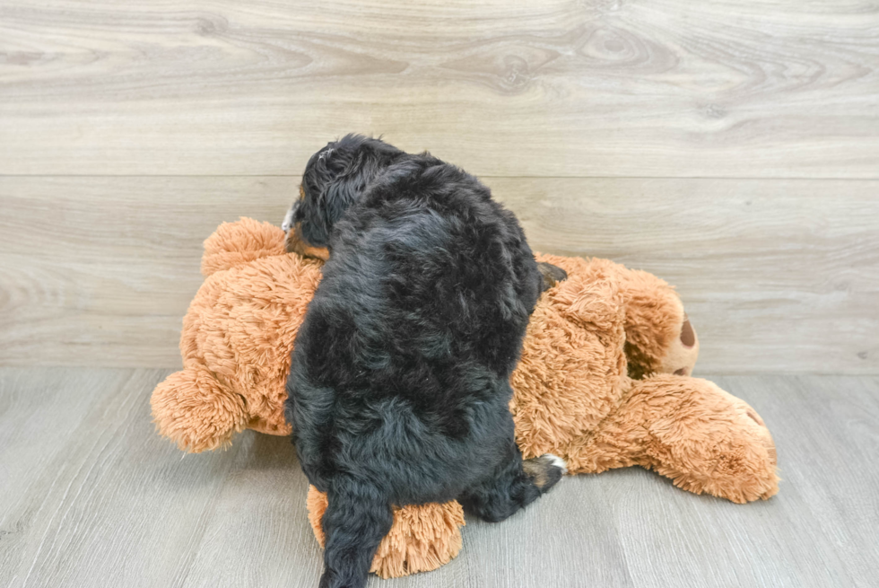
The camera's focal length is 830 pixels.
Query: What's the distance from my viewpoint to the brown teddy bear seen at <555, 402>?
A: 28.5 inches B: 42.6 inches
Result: A
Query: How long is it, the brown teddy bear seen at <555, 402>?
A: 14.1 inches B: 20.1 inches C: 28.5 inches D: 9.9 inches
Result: B
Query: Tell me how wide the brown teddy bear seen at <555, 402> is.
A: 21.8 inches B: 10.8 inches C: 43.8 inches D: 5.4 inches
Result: B
